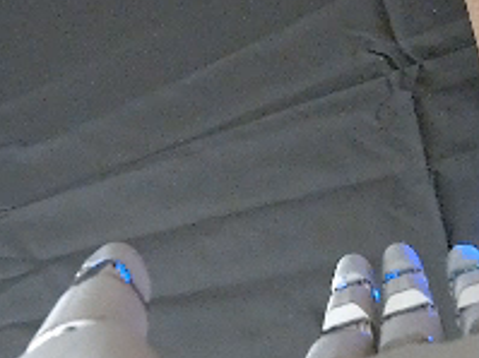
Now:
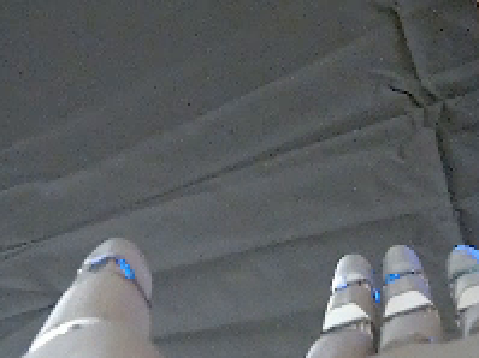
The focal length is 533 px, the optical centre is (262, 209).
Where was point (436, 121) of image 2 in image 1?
[413, 83]
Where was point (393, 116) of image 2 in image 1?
[370, 78]
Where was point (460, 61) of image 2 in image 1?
[437, 22]
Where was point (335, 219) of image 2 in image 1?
[313, 183]
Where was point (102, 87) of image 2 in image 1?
[78, 51]
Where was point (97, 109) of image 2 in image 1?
[73, 73]
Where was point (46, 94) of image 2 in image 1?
[21, 58]
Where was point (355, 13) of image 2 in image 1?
out of view
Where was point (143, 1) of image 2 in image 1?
out of view
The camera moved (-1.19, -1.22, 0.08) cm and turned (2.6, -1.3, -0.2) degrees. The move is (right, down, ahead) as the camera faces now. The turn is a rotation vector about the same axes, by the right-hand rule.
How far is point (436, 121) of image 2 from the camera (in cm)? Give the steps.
In image 1: (413, 83)
Lens distortion: small, but non-square pixels can throw off triangulation
Depth ≈ 60.8 cm
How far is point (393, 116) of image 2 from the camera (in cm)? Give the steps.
In image 1: (370, 78)
Lens distortion: small, but non-square pixels can throw off triangulation
Depth ≈ 62.8 cm
